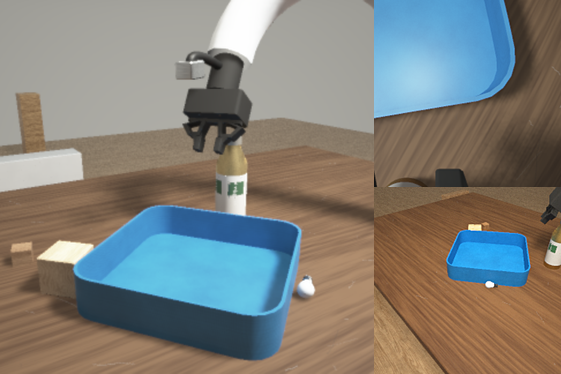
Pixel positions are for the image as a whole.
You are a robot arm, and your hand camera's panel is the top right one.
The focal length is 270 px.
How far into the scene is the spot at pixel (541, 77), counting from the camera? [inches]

9.9 inches

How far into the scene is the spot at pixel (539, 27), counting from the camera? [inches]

10.0 inches

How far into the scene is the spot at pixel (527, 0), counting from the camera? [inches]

10.0 inches

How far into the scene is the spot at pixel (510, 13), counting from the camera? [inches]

9.9 inches

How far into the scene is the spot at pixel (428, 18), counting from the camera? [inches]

9.4 inches

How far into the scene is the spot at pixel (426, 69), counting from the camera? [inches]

9.3 inches

